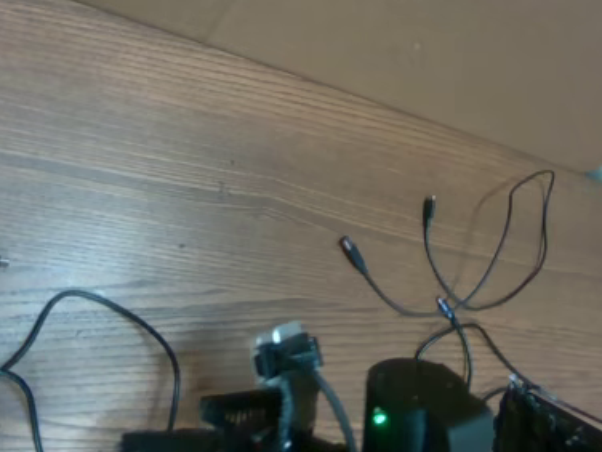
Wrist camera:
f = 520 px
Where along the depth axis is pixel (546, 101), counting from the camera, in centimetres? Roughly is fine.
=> 67cm
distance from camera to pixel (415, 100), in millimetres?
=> 663mm
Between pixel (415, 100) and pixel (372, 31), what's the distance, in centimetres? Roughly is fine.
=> 15cm
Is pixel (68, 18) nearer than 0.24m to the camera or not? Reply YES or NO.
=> NO
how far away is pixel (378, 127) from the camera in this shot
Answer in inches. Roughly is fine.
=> 26in
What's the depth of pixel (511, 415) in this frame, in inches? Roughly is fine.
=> 4in
